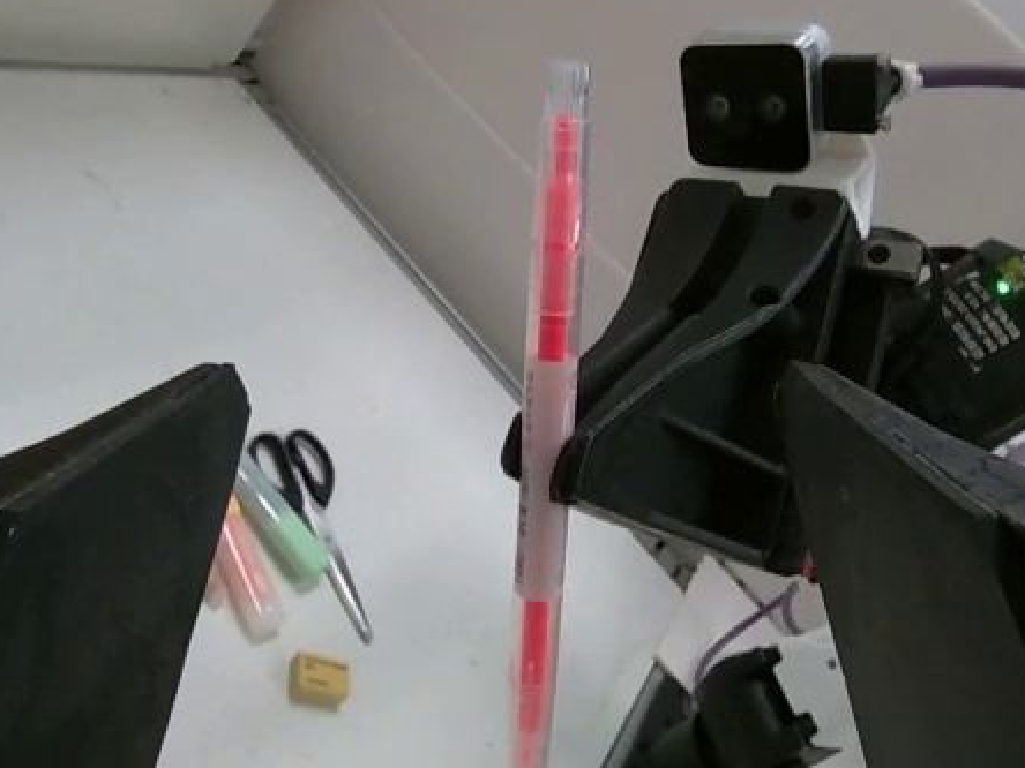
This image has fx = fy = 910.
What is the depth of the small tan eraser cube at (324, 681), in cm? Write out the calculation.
Actual size ≈ 3.6 cm
Edges: (289, 676), (348, 686)
Size in the image = √((348 − 289)² + (686 − 676)²) = 60 px
Depth = focal length × actual size ÷ size in the image = 910 × 3.6 ÷ 60 = 54.6 cm
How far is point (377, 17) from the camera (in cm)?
94.5
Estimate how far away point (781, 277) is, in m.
0.230
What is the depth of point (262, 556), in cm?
55.9
